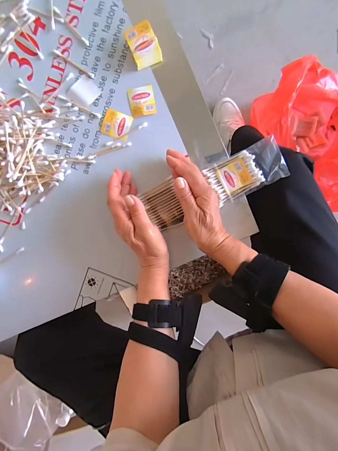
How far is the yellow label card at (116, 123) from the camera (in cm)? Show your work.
Edge pixels: (102, 120), (129, 130)
Real size ≈ 4.6 cm
Size in pixels = √((129 − 102)² + (130 − 120)²) = 29 px
Focal length ≈ 240 px
Distance = focal length × real size / size in pixels = 240 × 4.6 / 29 = 38.1 cm
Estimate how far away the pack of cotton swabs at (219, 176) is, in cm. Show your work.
Edge pixels: (146, 212), (282, 156)
Real size ≈ 23.4 cm
Size in pixels = √((282 − 146)² + (212 − 156)²) = 147 px
Distance = focal length × real size / size in pixels = 240 × 23.4 / 147 = 38.2 cm
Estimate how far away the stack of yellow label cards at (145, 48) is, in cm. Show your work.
Edge pixels: (135, 25), (152, 66)
Real size ≈ 6.6 cm
Size in pixels = √((152 − 135)² + (66 − 25)²) = 44 px
Distance = focal length × real size / size in pixels = 240 × 6.6 / 44 = 36.0 cm
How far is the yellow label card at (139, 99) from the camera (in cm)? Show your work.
Edge pixels: (139, 87), (145, 116)
Real size ≈ 4.6 cm
Size in pixels = √((145 − 139)² + (116 − 87)²) = 30 px
Distance = focal length × real size / size in pixels = 240 × 4.6 / 30 = 36.8 cm
